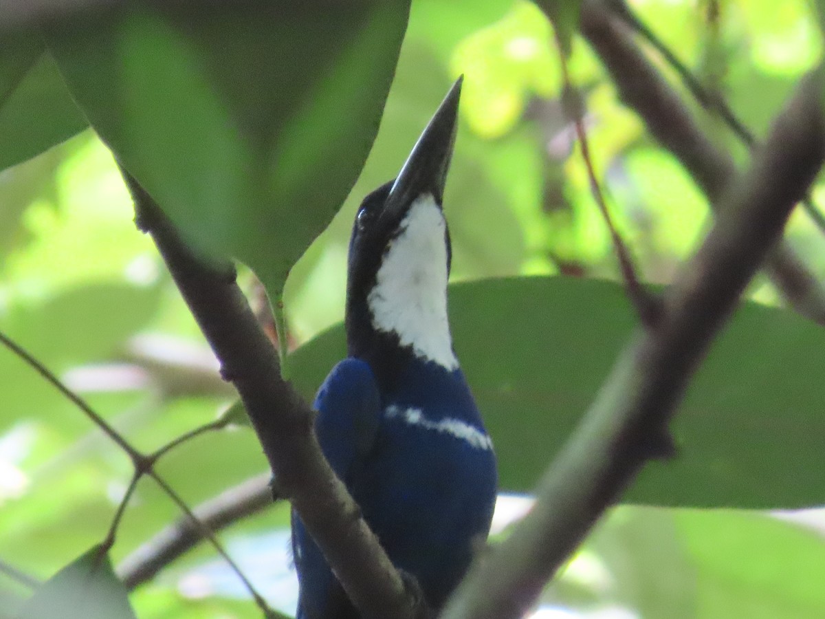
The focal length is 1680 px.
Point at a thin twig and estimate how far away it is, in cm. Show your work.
Location: (598, 197)
Edges: (553, 30), (647, 325)
Size in the image = √((647 − 553)² + (325 − 30)²) = 310 px
Real size ≈ 9.0 cm
Depth = focal length × real size / size in the image = 1680 × 9.0 / 310 = 48.8 cm
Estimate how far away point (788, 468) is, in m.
0.601
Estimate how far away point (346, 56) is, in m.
0.481
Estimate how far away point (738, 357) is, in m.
0.603
